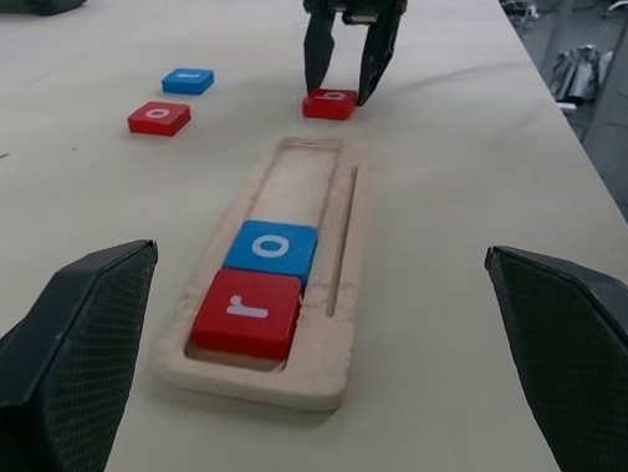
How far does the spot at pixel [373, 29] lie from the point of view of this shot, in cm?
33.9 cm
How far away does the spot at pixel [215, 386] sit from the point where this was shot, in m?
0.154 m
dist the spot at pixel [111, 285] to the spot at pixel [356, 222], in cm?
16.0 cm
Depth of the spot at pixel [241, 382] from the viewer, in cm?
15.3 cm
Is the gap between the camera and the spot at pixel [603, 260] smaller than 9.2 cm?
No
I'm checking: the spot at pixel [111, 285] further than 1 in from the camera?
Yes
